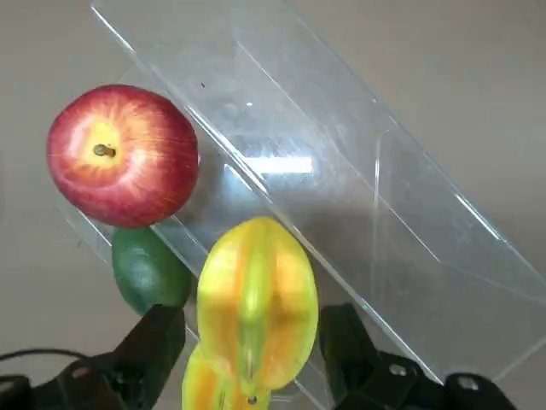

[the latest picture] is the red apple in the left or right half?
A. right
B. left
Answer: B
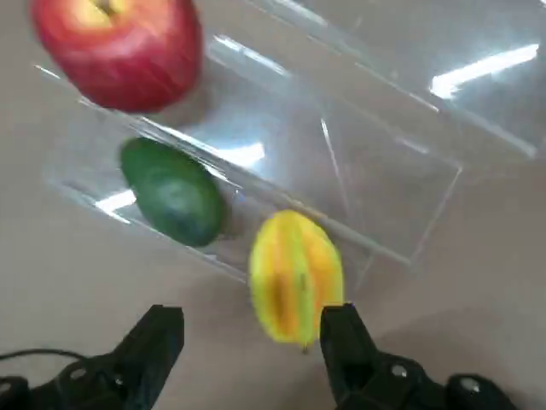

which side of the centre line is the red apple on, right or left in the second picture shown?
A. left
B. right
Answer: A
